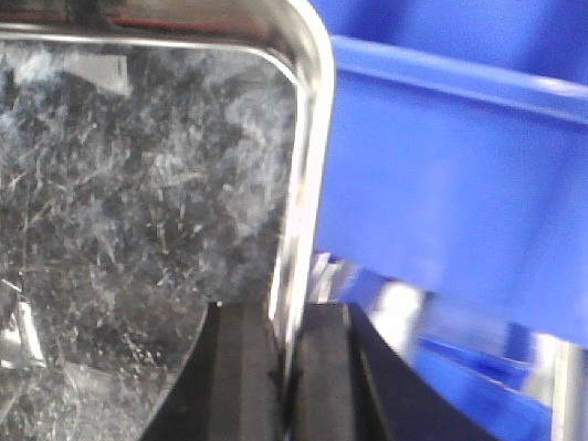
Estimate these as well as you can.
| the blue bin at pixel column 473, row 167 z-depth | 13.1 inches |
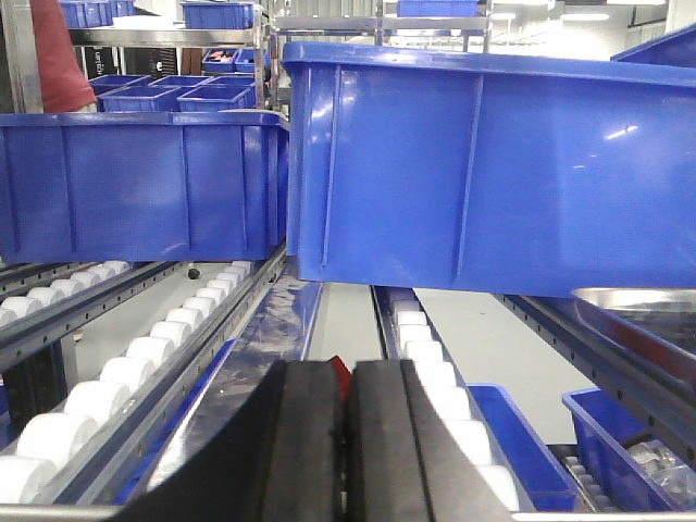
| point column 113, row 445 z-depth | 10.9 inches |
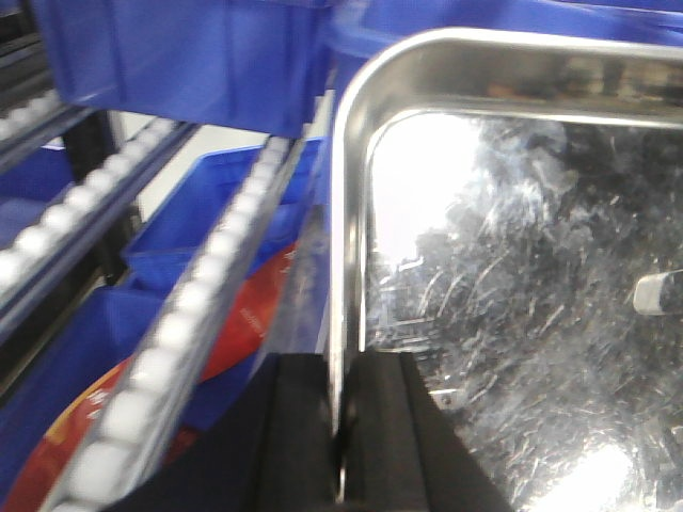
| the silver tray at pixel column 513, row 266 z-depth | 6.8 inches |
